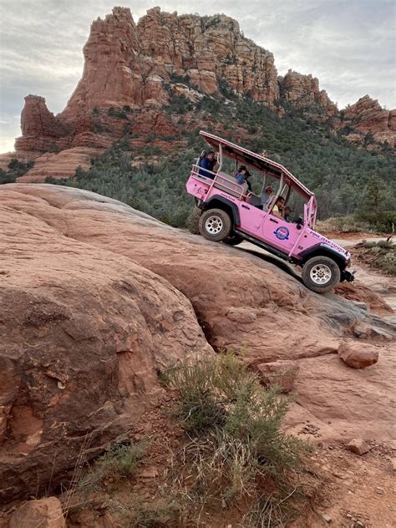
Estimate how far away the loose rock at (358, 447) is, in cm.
325.2
